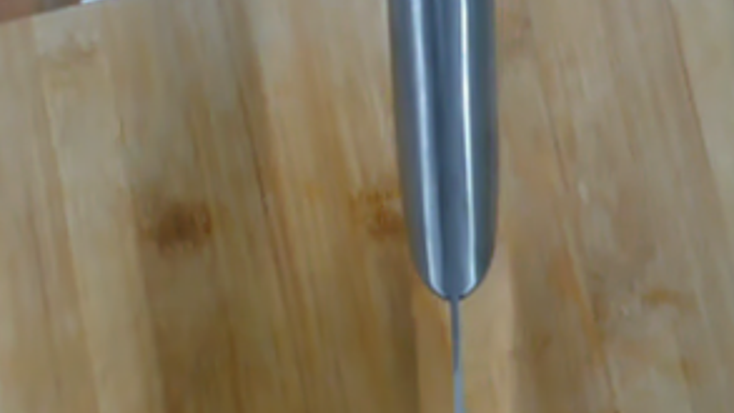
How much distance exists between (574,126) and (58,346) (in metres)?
0.159

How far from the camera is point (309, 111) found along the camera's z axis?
326mm

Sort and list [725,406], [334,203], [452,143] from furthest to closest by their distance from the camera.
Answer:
[334,203], [725,406], [452,143]

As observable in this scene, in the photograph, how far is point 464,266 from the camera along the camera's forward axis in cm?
17.1

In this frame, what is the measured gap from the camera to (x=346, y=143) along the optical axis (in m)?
0.323

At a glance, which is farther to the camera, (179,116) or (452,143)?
(179,116)

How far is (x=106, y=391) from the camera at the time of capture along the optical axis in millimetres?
328

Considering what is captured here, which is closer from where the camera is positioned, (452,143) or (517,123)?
(452,143)

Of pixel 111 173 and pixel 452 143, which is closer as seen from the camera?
pixel 452 143

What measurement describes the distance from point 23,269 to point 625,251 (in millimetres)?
171

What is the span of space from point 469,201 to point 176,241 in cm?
17.4

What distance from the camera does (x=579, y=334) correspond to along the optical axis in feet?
1.009

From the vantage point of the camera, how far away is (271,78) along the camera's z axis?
0.328 meters

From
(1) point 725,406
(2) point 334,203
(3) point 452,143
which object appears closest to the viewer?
(3) point 452,143

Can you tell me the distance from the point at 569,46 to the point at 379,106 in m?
0.057

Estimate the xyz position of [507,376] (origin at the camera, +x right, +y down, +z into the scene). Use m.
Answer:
(0.039, 0.047, 0.310)

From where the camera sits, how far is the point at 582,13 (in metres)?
0.314

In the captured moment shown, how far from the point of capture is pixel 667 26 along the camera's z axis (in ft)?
1.016

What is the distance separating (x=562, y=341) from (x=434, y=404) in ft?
0.129

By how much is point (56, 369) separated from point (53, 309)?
0.017m

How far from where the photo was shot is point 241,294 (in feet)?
1.063

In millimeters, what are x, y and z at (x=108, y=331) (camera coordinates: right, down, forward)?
(-73, 35, 330)

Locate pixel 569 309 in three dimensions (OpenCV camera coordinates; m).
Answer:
(0.056, 0.028, 0.308)
